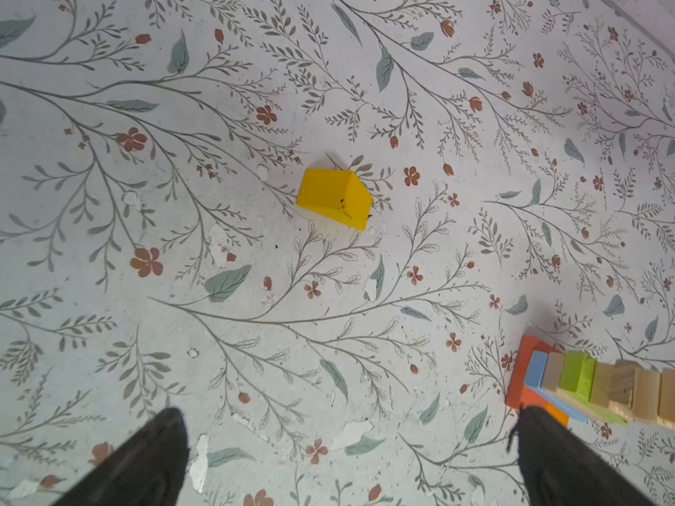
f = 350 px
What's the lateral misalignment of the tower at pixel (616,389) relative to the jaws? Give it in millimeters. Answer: right 184
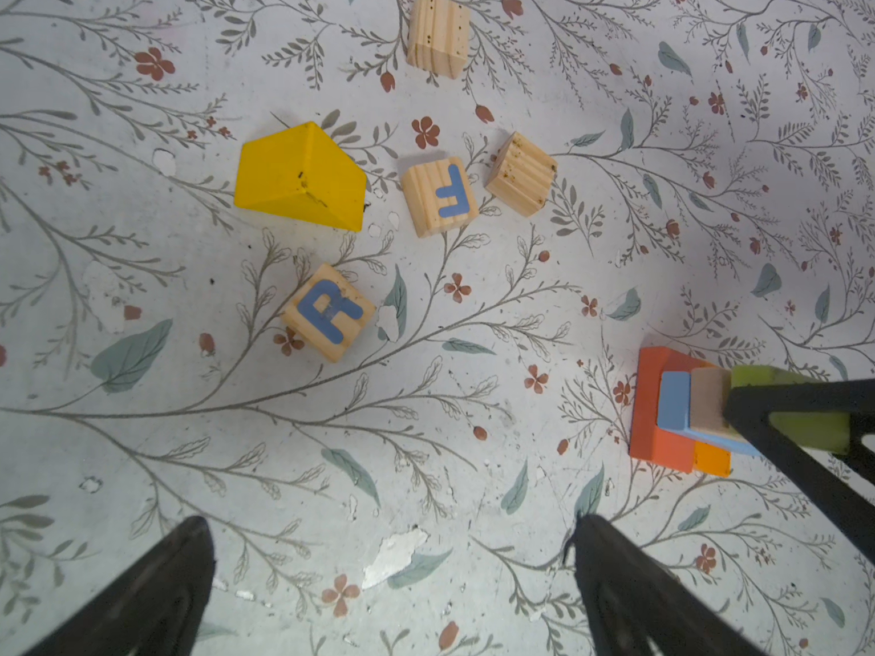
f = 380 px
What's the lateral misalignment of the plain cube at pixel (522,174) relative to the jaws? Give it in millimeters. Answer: right 68
